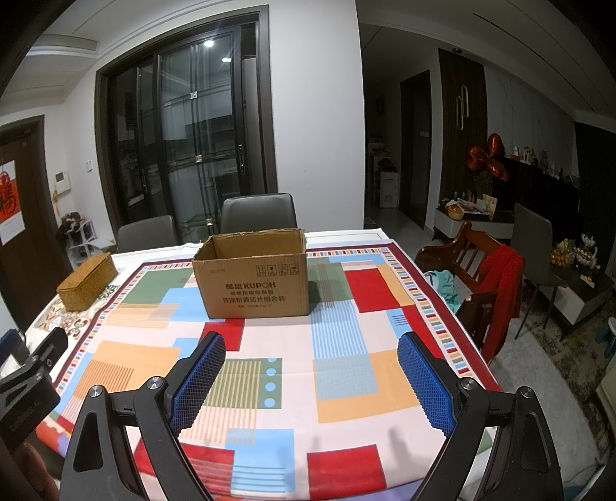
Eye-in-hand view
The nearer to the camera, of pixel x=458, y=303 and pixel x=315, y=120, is pixel x=458, y=303.
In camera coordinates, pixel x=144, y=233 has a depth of 0.9 metres.
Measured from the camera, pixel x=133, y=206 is 1.8 metres away.
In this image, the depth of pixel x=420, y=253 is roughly 0.9 metres.
